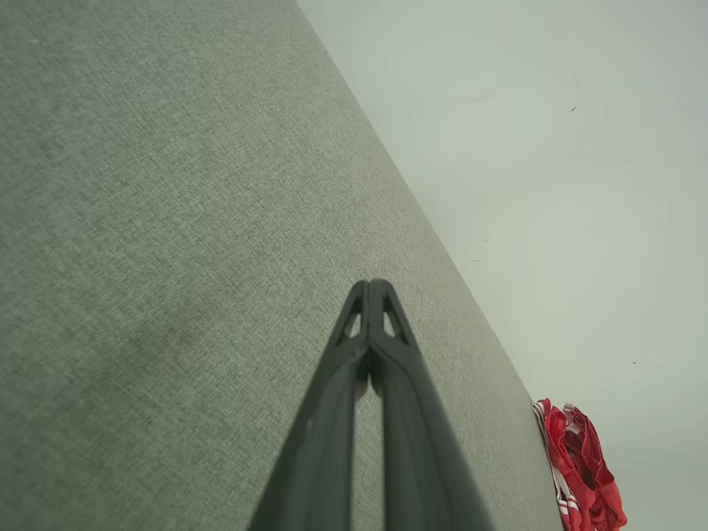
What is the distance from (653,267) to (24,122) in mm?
790

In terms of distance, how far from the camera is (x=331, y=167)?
0.275m

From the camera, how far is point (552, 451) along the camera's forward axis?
19.00 inches

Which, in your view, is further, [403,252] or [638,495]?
[638,495]

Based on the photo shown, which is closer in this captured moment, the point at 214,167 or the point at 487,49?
the point at 214,167

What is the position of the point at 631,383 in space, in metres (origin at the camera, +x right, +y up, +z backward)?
(0.587, -0.250, -0.730)

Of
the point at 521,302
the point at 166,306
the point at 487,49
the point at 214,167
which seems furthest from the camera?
the point at 521,302

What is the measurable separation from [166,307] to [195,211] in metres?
0.045

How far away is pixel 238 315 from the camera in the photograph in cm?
15.4

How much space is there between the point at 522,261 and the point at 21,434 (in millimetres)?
667

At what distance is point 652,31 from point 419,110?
31.6 centimetres

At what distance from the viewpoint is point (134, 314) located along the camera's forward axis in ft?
0.401

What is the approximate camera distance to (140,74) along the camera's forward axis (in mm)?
157

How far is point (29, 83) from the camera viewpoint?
11.8cm

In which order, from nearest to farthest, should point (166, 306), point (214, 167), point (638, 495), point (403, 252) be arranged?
1. point (166, 306)
2. point (214, 167)
3. point (403, 252)
4. point (638, 495)

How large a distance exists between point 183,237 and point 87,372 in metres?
0.060

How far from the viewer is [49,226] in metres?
0.110

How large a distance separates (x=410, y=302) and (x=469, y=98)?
1.221ft

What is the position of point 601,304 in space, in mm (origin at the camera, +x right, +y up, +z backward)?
(460, -74, -648)

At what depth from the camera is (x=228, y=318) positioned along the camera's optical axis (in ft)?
0.492

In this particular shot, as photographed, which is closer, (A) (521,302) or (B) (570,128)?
(B) (570,128)

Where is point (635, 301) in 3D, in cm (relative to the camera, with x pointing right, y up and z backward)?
(51.5, -6.6, -63.2)

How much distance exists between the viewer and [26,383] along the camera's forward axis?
9.6cm
